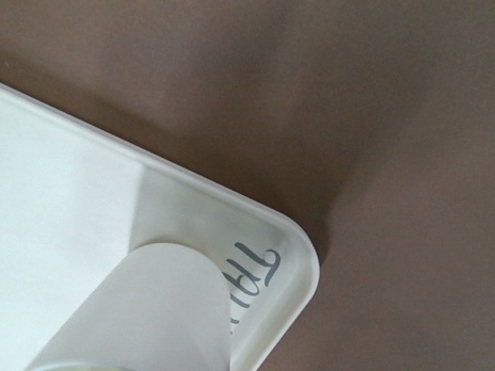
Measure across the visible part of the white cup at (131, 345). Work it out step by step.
Actual span ≈ 6.3 cm
Edges: (31, 363), (228, 329)
Span in the image = √((228 − 31)² + (363 − 329)²) = 200 px
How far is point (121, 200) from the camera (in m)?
0.19
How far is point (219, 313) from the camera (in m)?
0.15
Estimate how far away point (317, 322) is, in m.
0.22
